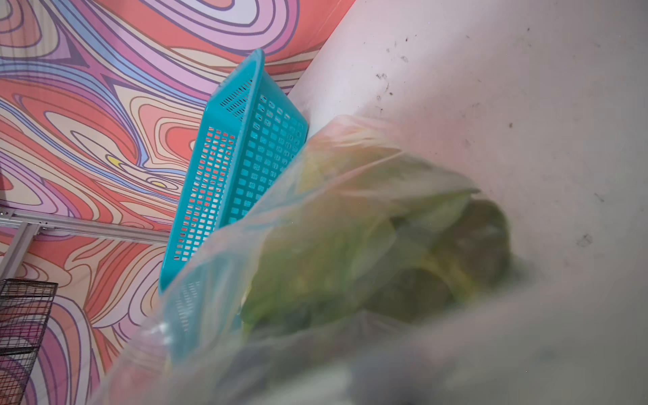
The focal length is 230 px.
alignment move for the perforated teal plastic basket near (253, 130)? Report lengths in inches.
Answer:
Left by 2.9 inches, then up by 1.6 inches
Forward distance along the approach axis, fingertips to the perforated teal plastic basket? Report lengths in inches.
Answer:
8.3 inches
